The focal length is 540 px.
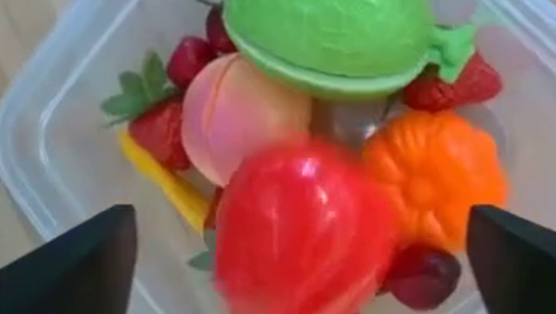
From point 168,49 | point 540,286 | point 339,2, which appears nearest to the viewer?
point 540,286

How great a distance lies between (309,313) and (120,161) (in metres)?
0.139

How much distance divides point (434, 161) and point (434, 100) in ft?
0.075

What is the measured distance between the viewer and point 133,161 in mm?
238

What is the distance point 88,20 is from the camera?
191 millimetres

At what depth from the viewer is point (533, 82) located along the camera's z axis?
0.205m

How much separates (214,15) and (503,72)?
0.116 meters

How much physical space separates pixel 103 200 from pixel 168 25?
0.092 metres

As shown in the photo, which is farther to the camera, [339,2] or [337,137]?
[337,137]

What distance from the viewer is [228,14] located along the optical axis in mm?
181

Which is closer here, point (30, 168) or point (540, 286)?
point (540, 286)

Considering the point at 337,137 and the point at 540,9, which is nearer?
the point at 540,9

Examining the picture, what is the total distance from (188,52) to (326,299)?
0.114 meters

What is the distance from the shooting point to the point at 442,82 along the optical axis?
0.598 feet

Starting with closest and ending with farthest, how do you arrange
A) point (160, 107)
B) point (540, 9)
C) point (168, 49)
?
point (540, 9)
point (160, 107)
point (168, 49)

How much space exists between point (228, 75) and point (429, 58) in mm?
70

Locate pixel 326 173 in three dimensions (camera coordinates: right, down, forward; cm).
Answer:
(1.5, 0.5, 17.1)

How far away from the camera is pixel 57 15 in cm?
27.3

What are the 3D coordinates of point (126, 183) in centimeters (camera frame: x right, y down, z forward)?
(-7.4, 1.3, 26.3)

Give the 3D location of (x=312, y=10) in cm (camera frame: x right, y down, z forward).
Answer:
(1.1, -4.6, 16.8)

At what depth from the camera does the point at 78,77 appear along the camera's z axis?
208mm

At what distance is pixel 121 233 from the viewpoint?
9.4 centimetres

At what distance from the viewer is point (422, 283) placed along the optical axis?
0.176 metres
